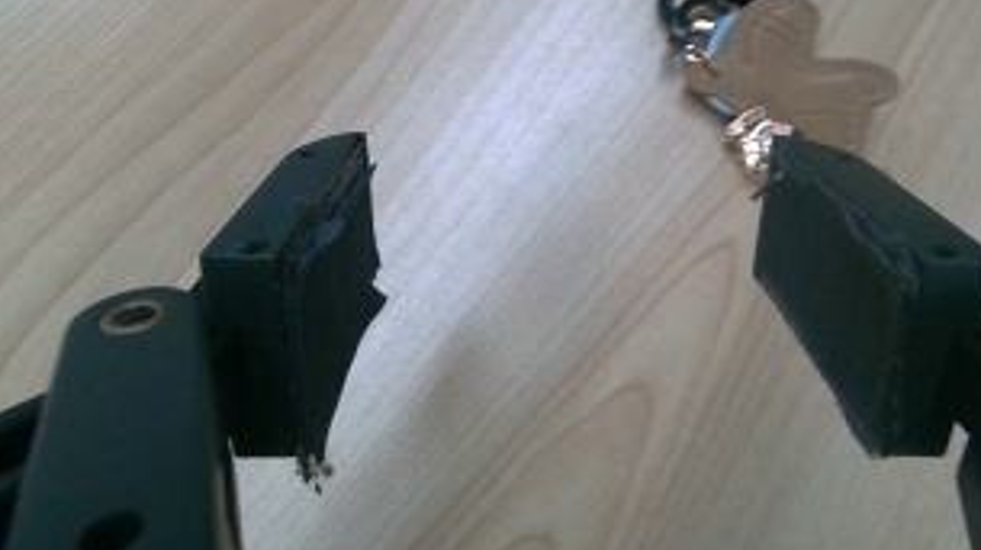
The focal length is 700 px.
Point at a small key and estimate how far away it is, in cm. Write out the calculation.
Location: (757, 69)
Opposite edges: (721, 24), (863, 130)
Size in the image = sqrt((863 - 721)^2 + (130 - 24)^2) = 177 px
Actual size: about 4.3 cm
Depth = focal length * actual size / size in the image = 700 * 4.3 / 177 = 17.0 cm
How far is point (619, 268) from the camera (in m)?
0.164
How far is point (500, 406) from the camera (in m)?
0.153
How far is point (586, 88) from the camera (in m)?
0.181
